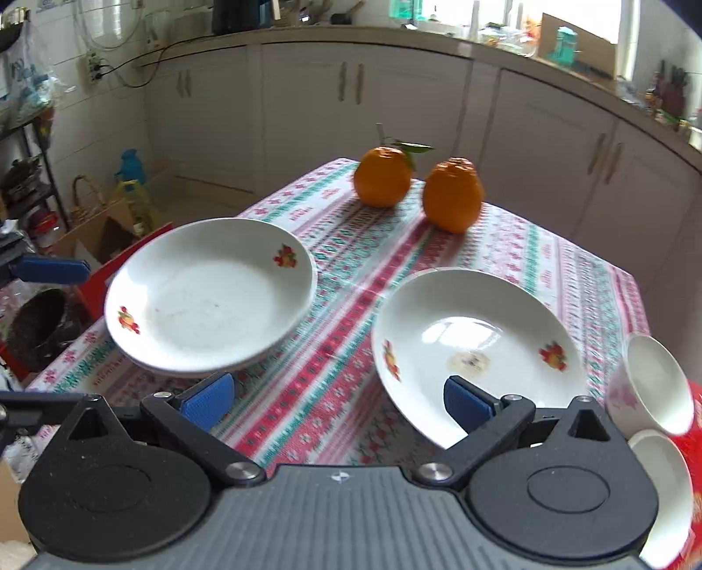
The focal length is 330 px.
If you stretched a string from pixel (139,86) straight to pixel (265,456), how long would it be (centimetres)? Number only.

188.3

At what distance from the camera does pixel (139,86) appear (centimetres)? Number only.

119.3

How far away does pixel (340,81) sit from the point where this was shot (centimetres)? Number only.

90.9

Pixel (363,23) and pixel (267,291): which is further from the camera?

pixel (363,23)

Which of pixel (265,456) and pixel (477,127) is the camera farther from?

pixel (477,127)

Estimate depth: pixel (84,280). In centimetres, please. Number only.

16.7

